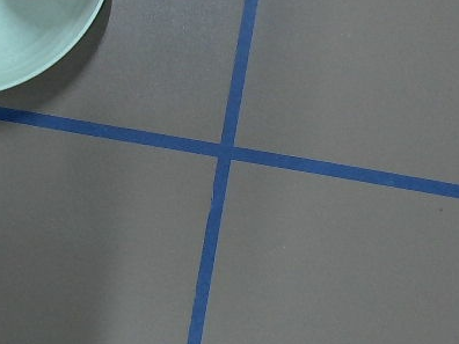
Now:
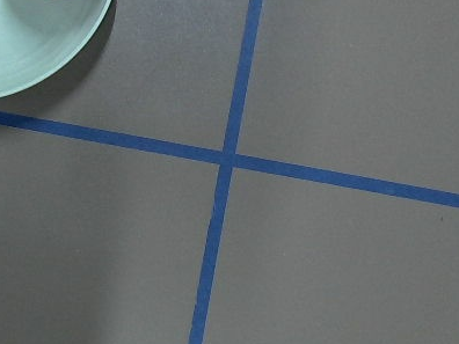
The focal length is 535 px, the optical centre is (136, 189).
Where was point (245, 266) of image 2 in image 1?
[244, 259]
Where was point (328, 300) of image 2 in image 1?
[328, 292]
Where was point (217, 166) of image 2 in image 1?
[215, 158]
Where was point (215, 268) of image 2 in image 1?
[214, 261]
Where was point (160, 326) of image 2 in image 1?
[160, 319]
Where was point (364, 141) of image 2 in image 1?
[363, 132]
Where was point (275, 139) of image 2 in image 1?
[273, 131]
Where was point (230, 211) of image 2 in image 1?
[228, 204]
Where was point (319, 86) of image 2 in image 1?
[317, 77]
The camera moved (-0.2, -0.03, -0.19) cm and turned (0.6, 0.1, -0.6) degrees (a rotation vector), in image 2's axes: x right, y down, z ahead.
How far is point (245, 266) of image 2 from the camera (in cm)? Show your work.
Match in image 1: (244, 259)
Lens distortion: small
Corrected for the turn = (244, 259) rotated by (-0.6, -0.1, 0.6) degrees = (242, 266)
Disparity in x = 242 - 245 = -3 px, too small to triangulate
Depth: about 39.9 cm
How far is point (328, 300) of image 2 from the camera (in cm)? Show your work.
Match in image 1: (328, 292)
Lens distortion: small
Corrected for the turn = (328, 292) rotated by (-0.6, -0.1, 0.6) degrees = (326, 300)
Disparity in x = 326 - 328 = -2 px, too small to triangulate
Depth: about 39.6 cm
